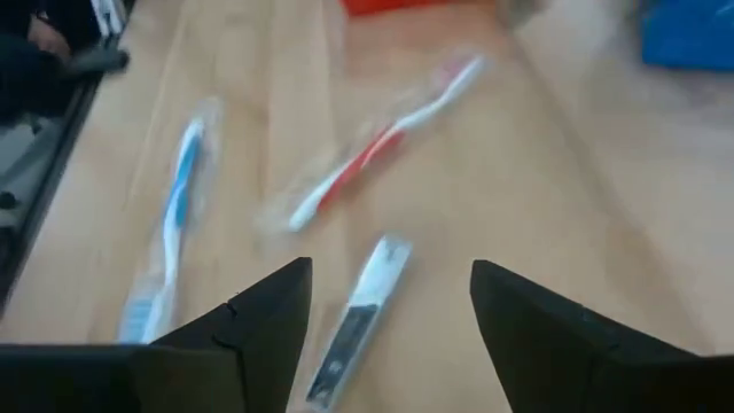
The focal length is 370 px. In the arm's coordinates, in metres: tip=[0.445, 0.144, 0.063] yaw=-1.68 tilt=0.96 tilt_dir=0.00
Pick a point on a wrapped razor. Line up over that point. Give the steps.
Wrapped razor: at (357, 316)
Going straight down, the gripper lands at: (414, 333)
Gap right in the picture ≈ -0.024 m
Gap up in the picture ≈ 0.005 m
Picture right, in the arm's axes = (cos(yaw), sin(yaw)) = (cos(-1.68), sin(-1.68)) = (-0.109, -0.994)
Picture up, in the arm's axes = (-sin(yaw), cos(yaw)) = (0.994, -0.109)
Move = gap right × picture right + gap up × picture up = -0.024 × (-0.109, -0.994) + 0.005 × (0.994, -0.109) = (0.008, 0.023) m
Target = tip + move = (0.445, 0.144) + (0.008, 0.023) = (0.453, 0.167) m
Length of the move = √(0.008² + 0.023²) = 0.024 m
Lined up already (within 0.02 m)? 0.024 ≥ 0.02, so no
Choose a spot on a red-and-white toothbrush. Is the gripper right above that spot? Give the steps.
Red-and-white toothbrush: at (384, 138)
Going straight down, the gripper lands at: (414, 333)
Gap right in the picture ≈ -0.008 m
Gap up in the picture ≈ 0.112 m
Picture right, in the arm's axes = (cos(yaw), sin(yaw)) = (cos(-1.68), sin(-1.68)) = (-0.109, -0.994)
Picture up, in the arm's axes = (-sin(yaw), cos(yaw)) = (0.994, -0.109)
Move = gap right × picture right + gap up × picture up = -0.008 × (-0.109, -0.994) + 0.112 × (0.994, -0.109) = (0.112, -0.004) m
Target = tip + move = (0.445, 0.144) + (0.112, -0.004) = (0.557, 0.140) m
Length of the move = √(0.112² + (-0.004)²) = 0.112 m
Lined up (within 0.02 m)? 0.112 ≥ 0.02, so no
